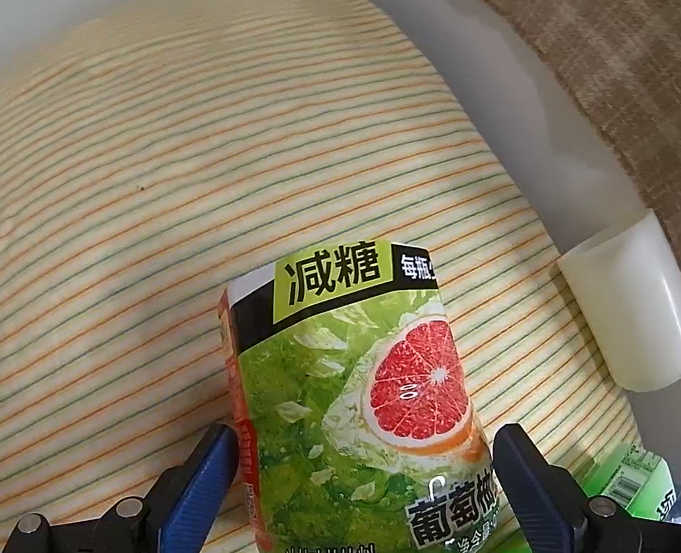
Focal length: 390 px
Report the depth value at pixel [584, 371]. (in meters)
0.200 meters
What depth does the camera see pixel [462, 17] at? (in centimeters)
23.9 centimeters
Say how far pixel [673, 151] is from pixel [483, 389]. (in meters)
0.179 meters
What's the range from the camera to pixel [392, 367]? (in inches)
3.7 inches
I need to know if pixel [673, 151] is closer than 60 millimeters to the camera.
no
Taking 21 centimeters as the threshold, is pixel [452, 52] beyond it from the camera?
yes
